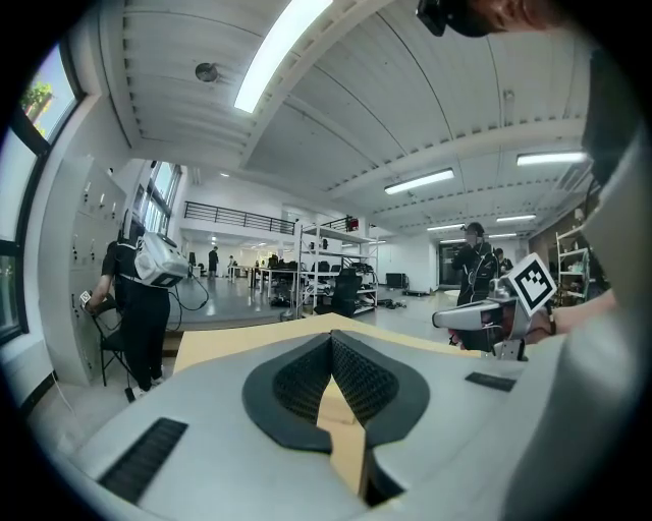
the spot at (429,324)-the spot at (379,231) closer to camera: spot at (429,324)
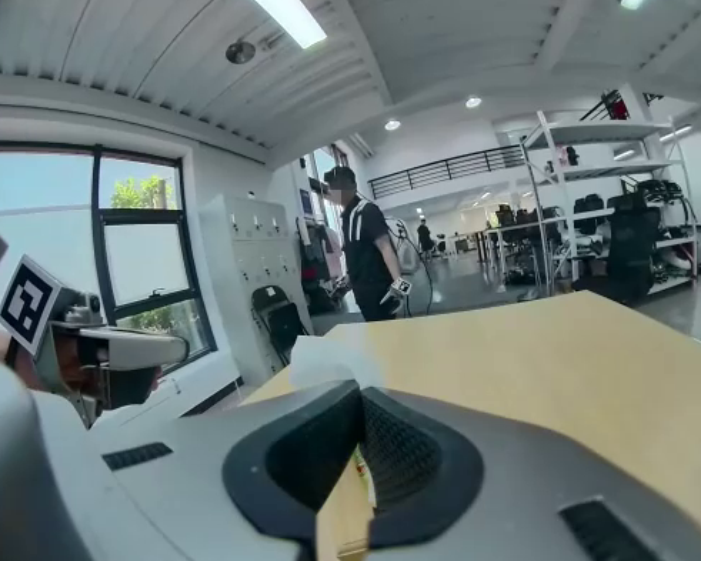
the spot at (374,224)-the spot at (226,227) closer to camera: spot at (374,224)
